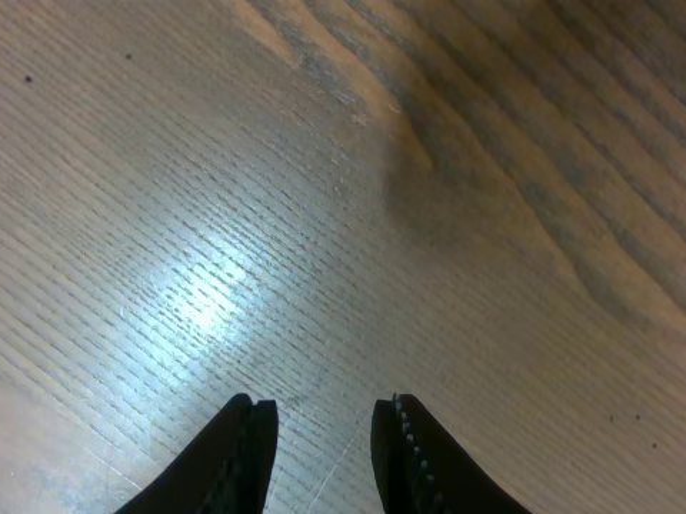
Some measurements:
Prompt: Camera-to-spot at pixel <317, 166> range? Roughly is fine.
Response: About 7 inches.

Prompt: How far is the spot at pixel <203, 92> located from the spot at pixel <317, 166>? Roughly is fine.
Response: About 2 inches.

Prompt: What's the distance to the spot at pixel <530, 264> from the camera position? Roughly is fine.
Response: About 7 inches.

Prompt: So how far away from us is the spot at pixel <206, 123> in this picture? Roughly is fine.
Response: About 7 inches.

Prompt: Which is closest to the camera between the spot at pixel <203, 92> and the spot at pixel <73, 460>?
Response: The spot at pixel <203, 92>.

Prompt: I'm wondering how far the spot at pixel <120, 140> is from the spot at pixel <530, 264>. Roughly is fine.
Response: About 6 inches.

